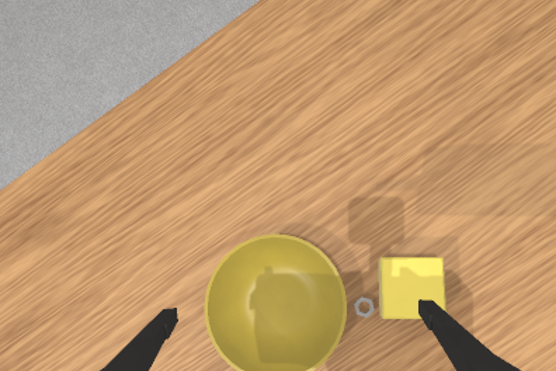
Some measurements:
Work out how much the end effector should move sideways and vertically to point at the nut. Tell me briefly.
5.7 cm to the right and 8.9 cm down.
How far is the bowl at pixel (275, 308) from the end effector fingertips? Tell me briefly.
About 20.7 cm from the bowl.
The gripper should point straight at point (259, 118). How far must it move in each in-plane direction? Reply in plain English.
3.6 cm to the left and 7.5 cm up, then it's aligned.
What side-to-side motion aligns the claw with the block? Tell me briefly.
From here, 8.9 cm to the right.
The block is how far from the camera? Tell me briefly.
31.7 cm.
